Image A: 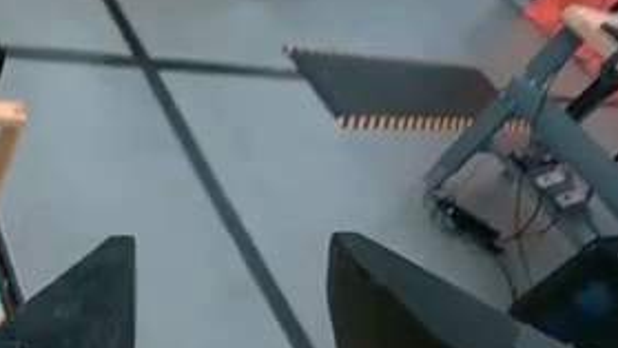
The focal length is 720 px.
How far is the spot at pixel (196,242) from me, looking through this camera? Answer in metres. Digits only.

1.99

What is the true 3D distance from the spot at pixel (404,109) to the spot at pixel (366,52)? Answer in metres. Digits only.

0.39

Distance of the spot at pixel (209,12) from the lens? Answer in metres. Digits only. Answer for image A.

2.97

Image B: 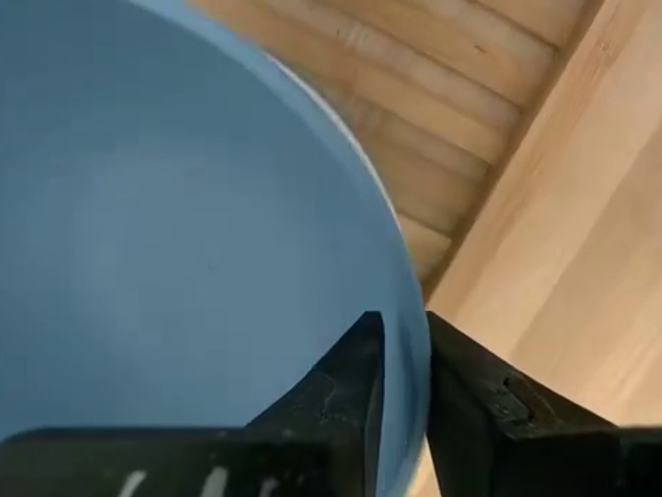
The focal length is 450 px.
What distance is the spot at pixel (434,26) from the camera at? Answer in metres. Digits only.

0.18

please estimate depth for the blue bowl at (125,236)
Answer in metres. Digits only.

0.15

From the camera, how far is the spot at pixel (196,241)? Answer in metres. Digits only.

0.15

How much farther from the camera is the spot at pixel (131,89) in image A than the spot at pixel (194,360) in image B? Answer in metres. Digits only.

2.15

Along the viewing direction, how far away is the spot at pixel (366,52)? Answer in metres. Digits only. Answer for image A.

3.46

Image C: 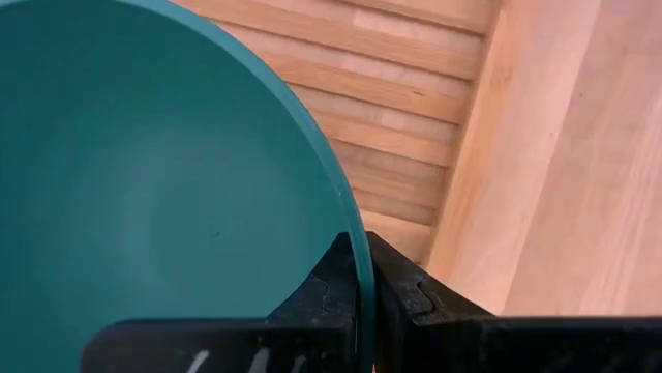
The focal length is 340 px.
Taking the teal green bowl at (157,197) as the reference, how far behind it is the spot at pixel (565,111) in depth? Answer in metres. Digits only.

0.07

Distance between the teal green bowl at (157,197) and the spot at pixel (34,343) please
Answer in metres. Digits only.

0.07

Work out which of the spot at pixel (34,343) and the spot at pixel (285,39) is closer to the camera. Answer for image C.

spot at pixel (34,343)

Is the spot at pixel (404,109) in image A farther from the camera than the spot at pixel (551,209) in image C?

yes

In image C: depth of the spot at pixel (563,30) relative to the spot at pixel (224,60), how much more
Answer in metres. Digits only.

0.10

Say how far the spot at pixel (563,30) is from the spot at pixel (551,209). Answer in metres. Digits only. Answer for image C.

0.11

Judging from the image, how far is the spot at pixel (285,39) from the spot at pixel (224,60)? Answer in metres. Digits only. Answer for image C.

0.12

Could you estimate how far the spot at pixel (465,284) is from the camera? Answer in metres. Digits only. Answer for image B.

0.20

